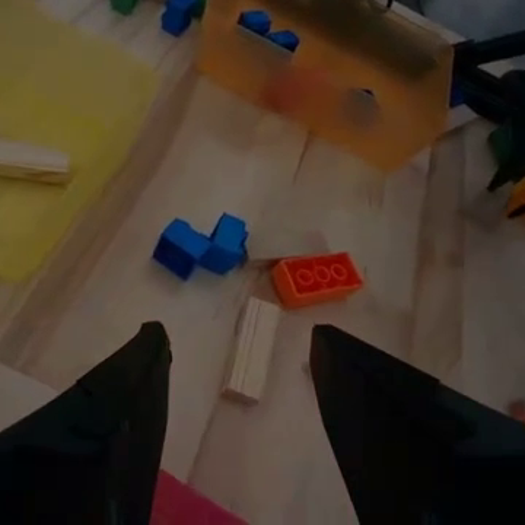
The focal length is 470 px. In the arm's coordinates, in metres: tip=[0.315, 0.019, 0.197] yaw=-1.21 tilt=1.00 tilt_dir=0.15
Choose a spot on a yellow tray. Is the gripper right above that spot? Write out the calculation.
Yellow tray: at (60, 89)
Going straight down, the gripper lands at: (110, 496)
Offset right in the image ≈ -0.082 m
Offset up in the image ≈ 0.307 m
Image right, in the arm's axes = (cos(yaw), sin(yaw)) = (cos(-1.21), sin(-1.21)) = (0.353, -0.936)
Image up, in the arm's axes = (-sin(yaw), cos(yaw)) = (0.936, 0.353)
Move = offset right × image right + offset up × image up = -0.082 × (0.353, -0.936) + 0.307 × (0.936, 0.353) = (0.258, 0.185) m
Goal = tip + move = (0.315, 0.019) + (0.258, 0.185) = (0.573, 0.204) m
Length of the move = √(0.258² + 0.185²) = 0.317 m
Lined up (within 0.02 m)? 0.317 ≥ 0.02, so no
